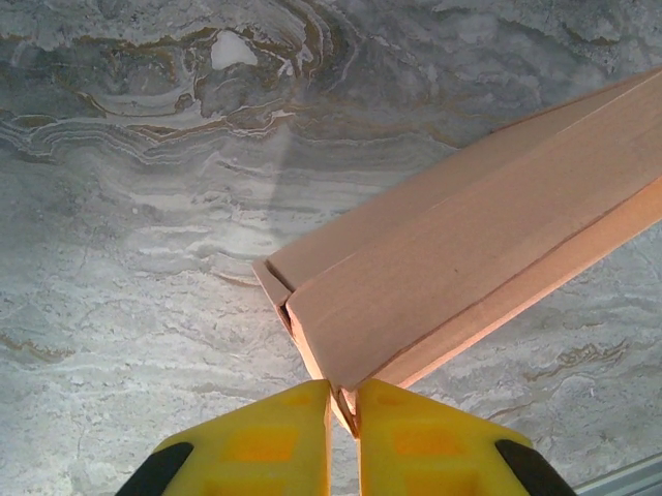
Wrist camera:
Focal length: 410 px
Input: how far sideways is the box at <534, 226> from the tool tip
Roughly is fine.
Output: right: 5 cm
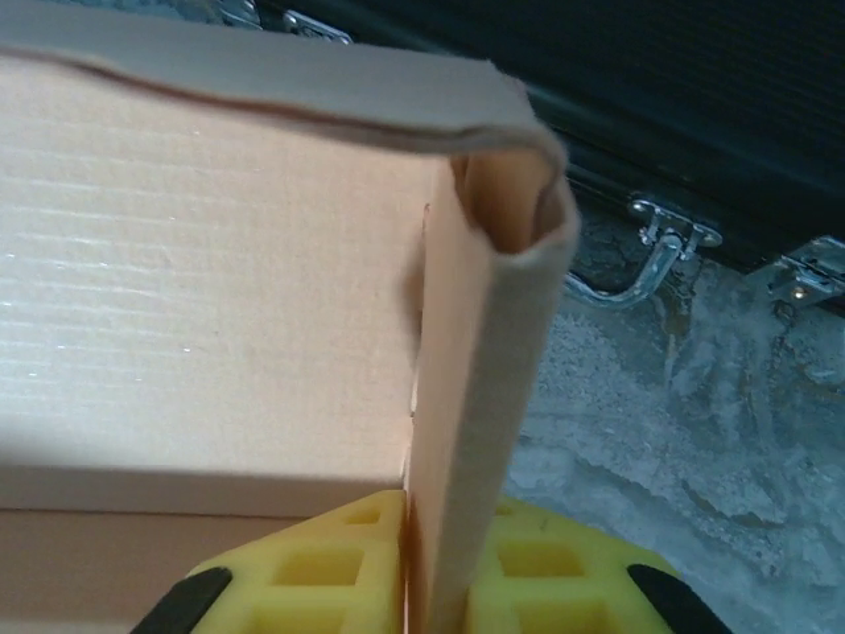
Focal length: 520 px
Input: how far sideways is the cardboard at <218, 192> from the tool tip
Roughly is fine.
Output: left: 4 cm
